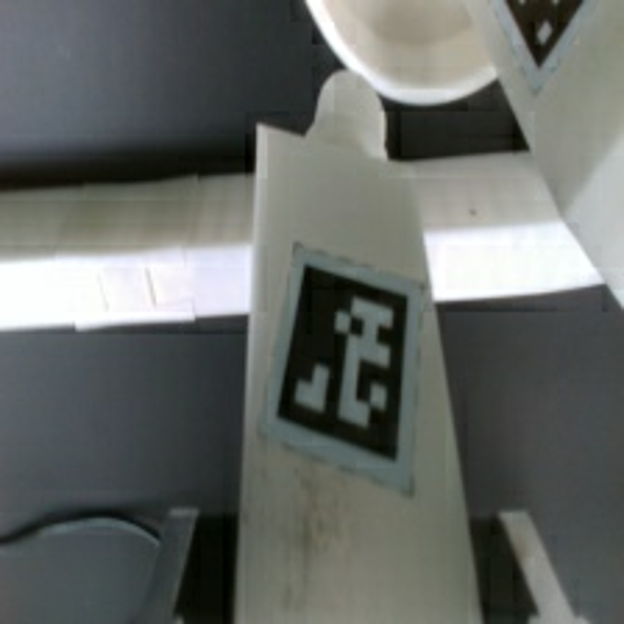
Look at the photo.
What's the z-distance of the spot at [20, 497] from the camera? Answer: 0.281 m.
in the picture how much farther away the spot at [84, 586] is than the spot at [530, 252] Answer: 0.151 m.
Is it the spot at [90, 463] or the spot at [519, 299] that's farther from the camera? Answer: The spot at [90, 463].
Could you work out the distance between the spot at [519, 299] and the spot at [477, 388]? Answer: 0.038 m.
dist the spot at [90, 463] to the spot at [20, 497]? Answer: 0.055 m.
